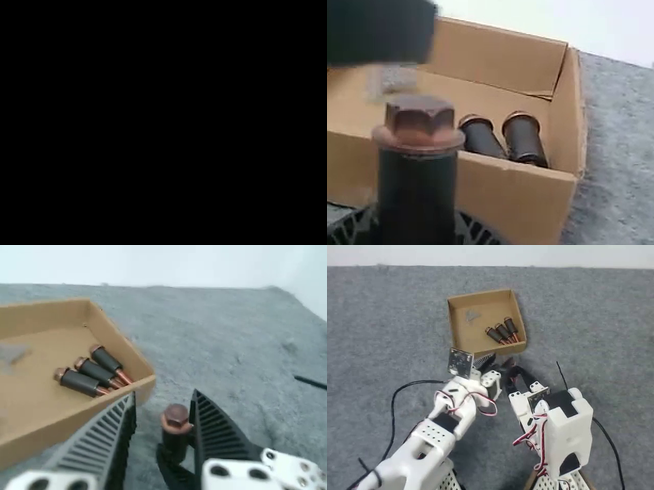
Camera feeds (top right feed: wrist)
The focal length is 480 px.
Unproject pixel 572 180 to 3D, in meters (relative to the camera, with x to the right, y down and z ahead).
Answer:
(0.031, 0.023, 0.190)

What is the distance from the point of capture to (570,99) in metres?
0.272

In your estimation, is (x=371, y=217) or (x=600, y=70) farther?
(x=600, y=70)

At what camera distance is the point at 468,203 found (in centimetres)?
20.0

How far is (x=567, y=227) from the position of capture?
0.744 ft

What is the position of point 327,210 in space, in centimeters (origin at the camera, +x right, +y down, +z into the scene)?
(-7.3, 4.0, 21.1)

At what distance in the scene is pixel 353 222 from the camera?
11.0 centimetres

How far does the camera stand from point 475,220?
0.117 m

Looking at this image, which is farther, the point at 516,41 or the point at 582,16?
the point at 582,16

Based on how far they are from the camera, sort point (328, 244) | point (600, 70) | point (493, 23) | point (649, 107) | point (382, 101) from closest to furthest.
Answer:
point (328, 244), point (382, 101), point (649, 107), point (600, 70), point (493, 23)

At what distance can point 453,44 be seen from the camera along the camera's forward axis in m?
0.324

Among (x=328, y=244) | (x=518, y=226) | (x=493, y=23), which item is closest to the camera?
(x=328, y=244)

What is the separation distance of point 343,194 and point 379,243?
10.5 centimetres

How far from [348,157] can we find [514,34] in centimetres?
15.8

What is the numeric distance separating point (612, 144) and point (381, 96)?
5.72 inches

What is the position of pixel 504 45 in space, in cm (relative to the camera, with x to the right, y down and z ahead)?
(0.9, -5.1, 31.9)

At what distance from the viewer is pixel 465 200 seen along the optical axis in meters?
0.200

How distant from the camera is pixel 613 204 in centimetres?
24.7

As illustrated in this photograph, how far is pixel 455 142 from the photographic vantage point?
107 mm

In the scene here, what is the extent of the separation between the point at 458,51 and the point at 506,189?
0.506 feet

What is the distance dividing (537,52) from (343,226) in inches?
9.07

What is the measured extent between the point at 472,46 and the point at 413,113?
0.743ft

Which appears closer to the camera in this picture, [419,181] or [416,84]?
[419,181]
